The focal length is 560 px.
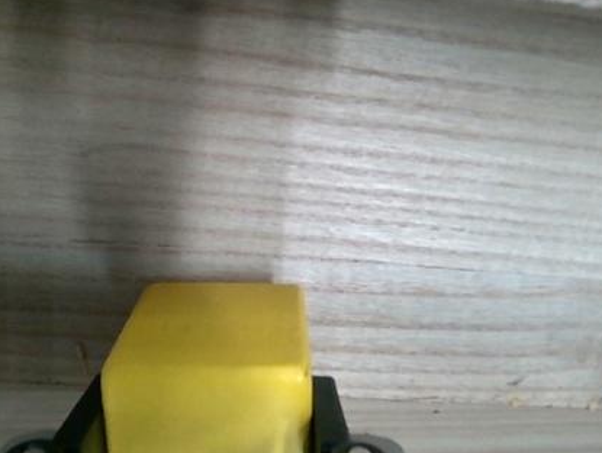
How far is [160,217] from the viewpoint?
0.605 feet

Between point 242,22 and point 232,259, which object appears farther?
point 232,259

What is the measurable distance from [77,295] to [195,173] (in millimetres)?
59

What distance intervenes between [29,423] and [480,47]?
0.191 m

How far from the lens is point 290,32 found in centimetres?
17.2

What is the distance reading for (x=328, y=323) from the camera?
0.204m

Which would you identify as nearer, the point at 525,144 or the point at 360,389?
the point at 525,144

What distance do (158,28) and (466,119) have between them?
10.3 cm

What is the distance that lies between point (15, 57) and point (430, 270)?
0.154m

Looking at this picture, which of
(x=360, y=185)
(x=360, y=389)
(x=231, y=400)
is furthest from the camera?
(x=360, y=389)

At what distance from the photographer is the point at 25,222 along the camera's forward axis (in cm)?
17.9

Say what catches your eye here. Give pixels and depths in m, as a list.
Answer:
- yellow block (208, 407): 0.131 m

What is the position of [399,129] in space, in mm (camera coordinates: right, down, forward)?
(32, -32, 186)

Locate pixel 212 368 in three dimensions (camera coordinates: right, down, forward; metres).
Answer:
(-0.021, 0.033, 0.131)

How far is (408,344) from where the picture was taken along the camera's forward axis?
0.211m

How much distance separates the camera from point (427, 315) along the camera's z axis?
208mm

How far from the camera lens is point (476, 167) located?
0.193 meters

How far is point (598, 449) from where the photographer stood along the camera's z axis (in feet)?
0.689
